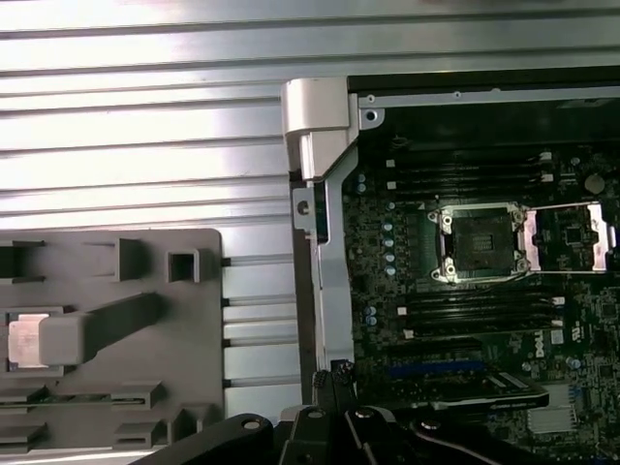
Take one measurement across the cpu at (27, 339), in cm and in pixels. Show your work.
Real size ≈ 5.0 cm
Endpoints: (26, 368), (29, 313)
Apparent size = √((29 − 26)² + (368 − 313)²) = 55 px
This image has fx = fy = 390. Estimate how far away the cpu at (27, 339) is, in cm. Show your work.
Depth = focal length × real size / apparent size = 390 × 5.0 / 55 = 35.5 cm
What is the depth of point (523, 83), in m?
0.218
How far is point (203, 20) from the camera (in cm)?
38.5
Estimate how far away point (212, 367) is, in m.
0.371
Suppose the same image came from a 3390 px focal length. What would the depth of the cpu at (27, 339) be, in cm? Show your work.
Depth = focal length × real size / apparent size = 3390 × 5.0 / 55 = 308.2 cm
